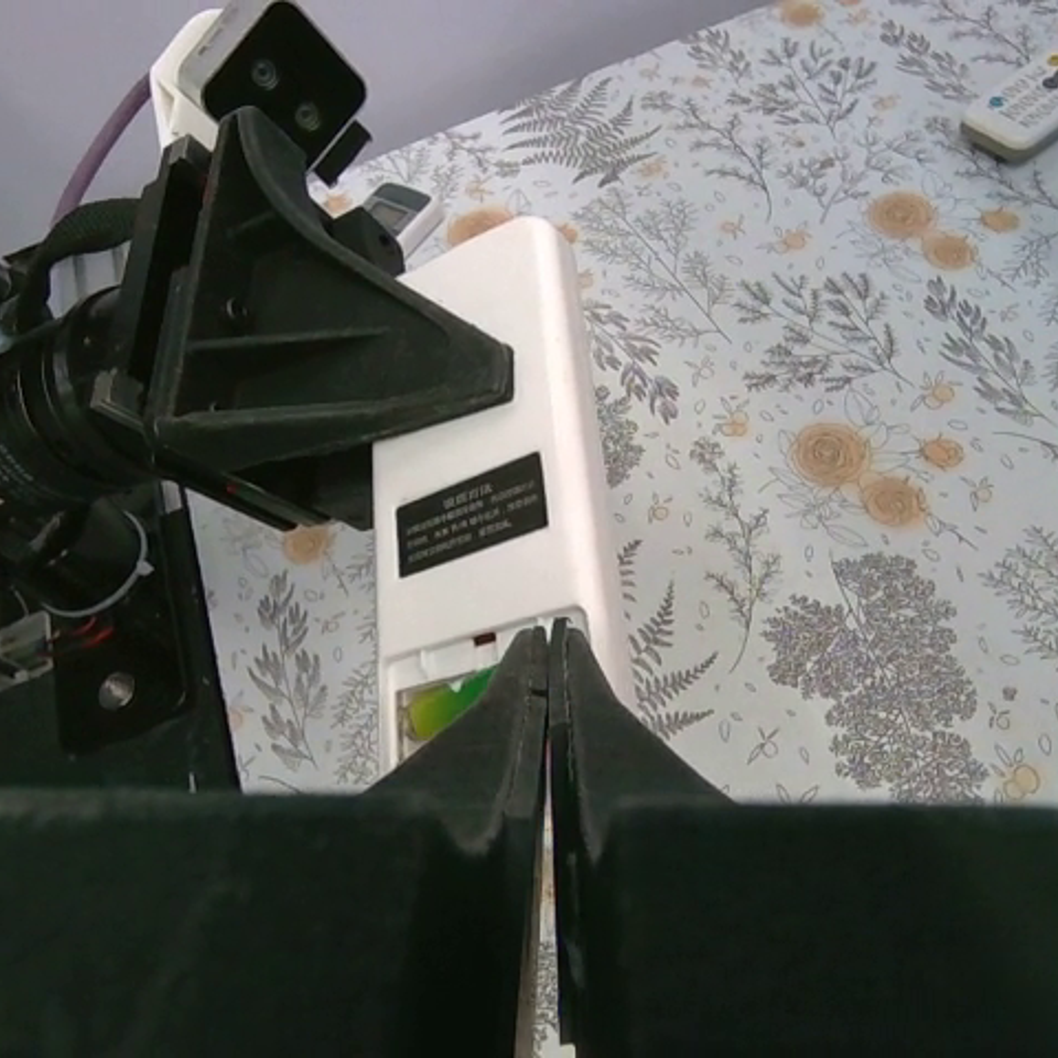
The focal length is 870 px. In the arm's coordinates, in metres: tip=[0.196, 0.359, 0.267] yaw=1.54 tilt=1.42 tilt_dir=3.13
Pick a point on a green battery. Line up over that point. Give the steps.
Green battery: pixel (433, 706)
Where the gripper would land: (655, 893)
Offset right in the picture ≈ -0.027 m
Offset up in the picture ≈ -0.001 m
Picture right, in the arm's axes = (cos(yaw), sin(yaw)) = (cos(1.54), sin(1.54)) = (0.031, 1.000)
Picture up, in the arm's axes = (-sin(yaw), cos(yaw)) = (-1.000, 0.031)
Move = offset right × picture right + offset up × picture up = -0.027 × (0.031, 1.000) + (-0.001) × (-1.000, 0.031) = (0.000, -0.027) m
Target = tip + move = (0.196, 0.359) + (0.000, -0.027) = (0.196, 0.332) m
Distance to move = √(0.000² + (-0.027)²) = 0.027 m
Lined up already (within 0.02 m)? 0.027 ≥ 0.02, so no
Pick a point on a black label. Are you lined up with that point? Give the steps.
Black label: pixel (492, 508)
Where the gripper would land: (655, 893)
Offset right in the picture ≈ -0.013 m
Offset up in the picture ≈ 0.036 m
Picture right, in the arm's axes = (cos(yaw), sin(yaw)) = (cos(1.54), sin(1.54)) = (0.031, 1.000)
Picture up, in the arm's axes = (-sin(yaw), cos(yaw)) = (-1.000, 0.031)
Move = offset right × picture right + offset up × picture up = -0.013 × (0.031, 1.000) + 0.036 × (-1.000, 0.031) = (-0.036, -0.012) m
Target = tip + move = (0.196, 0.359) + (-0.036, -0.012) = (0.160, 0.347) m
Distance to move = √((-0.036)² + (-0.012)²) = 0.038 m
Lined up (within 0.02 m)? 0.038 ≥ 0.02, so no
